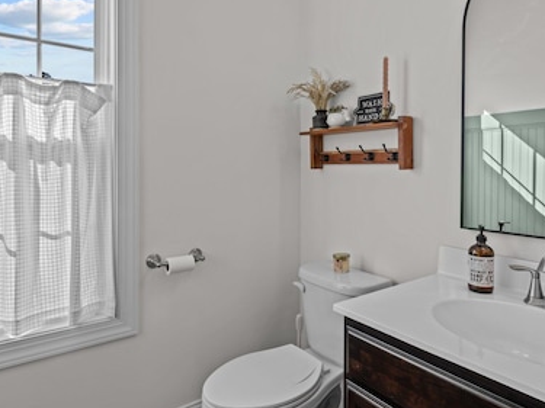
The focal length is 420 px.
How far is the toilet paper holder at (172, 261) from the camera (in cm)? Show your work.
Endpoints: (146, 265), (205, 257)
Real span ≈ 25.6 cm
Span in the image = sqrt((205 - 146)^2 + (265 - 257)^2) = 60 px
Distance = focal length * real span / span in the image = 420 * 25.6 / 60 = 179.2 cm
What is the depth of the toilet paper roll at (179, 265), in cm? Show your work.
Endpoints: (166, 268), (196, 262)
Real span ≈ 13.1 cm
Span in the image = sqrt((196 - 166)^2 + (268 - 262)^2) = 31 px
Distance = focal length * real span / span in the image = 420 * 13.1 / 31 = 177.5 cm
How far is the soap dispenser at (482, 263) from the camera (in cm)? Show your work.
Endpoints: (481, 225), (480, 293)
Real span ≈ 21.7 cm
Span in the image = sqrt((481 - 480)^2 + (293 - 225)^2) = 68 px
Distance = focal length * real span / span in the image = 420 * 21.7 / 68 = 134.0 cm
